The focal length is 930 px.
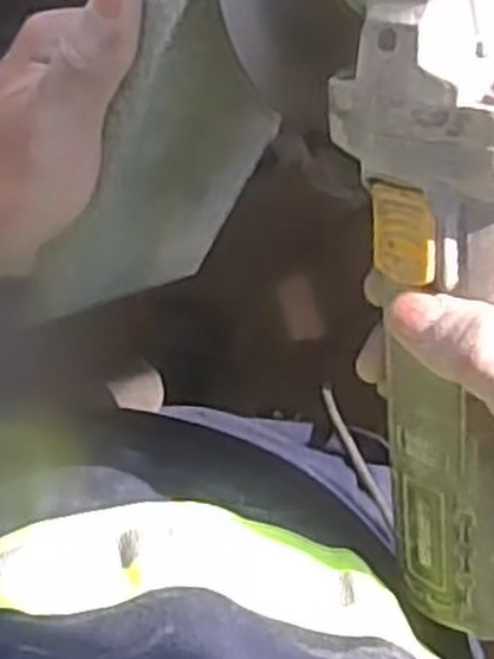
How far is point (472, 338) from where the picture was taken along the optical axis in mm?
267

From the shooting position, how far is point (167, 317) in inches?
50.98

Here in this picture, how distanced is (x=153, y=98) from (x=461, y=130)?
4.04 inches

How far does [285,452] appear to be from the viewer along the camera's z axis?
0.557 metres

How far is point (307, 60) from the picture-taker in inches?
11.80

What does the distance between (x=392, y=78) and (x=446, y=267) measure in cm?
5.5

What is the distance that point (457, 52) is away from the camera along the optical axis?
248 mm

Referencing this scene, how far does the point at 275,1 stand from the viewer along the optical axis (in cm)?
28.2

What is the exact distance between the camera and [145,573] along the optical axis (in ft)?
0.953

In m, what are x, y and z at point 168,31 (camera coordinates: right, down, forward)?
(-0.023, -0.087, 0.284)

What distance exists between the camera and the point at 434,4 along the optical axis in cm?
24.6

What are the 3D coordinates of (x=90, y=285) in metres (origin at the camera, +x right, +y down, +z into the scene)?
(-0.061, -0.016, 0.366)

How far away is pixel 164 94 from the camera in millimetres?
302

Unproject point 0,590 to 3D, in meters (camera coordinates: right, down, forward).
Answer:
(-0.078, 0.083, 0.287)
